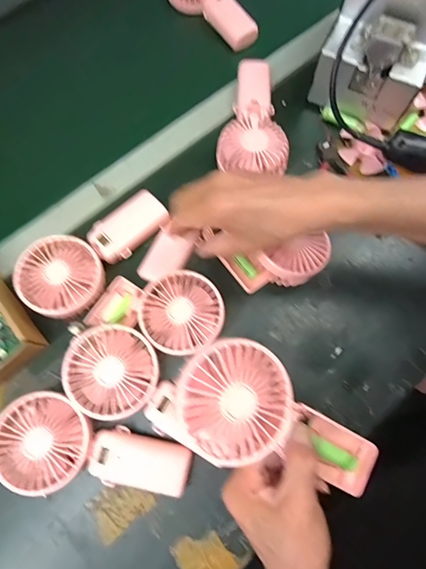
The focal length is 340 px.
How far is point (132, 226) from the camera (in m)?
0.401
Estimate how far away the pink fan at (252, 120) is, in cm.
45.1
